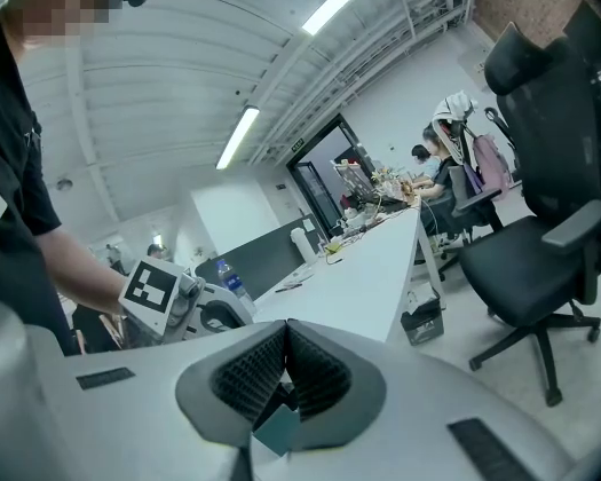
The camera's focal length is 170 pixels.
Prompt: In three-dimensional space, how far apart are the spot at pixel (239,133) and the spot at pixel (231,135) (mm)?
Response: roughly 107mm

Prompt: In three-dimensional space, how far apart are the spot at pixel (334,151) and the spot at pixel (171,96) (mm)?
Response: roughly 3042mm

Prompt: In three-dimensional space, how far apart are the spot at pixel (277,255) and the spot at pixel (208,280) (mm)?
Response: roughly 354mm

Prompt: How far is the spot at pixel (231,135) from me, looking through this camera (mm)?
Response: roughly 1869mm

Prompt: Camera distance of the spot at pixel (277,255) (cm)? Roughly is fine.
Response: roughly 86cm

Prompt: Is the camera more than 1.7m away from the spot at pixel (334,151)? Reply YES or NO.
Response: YES

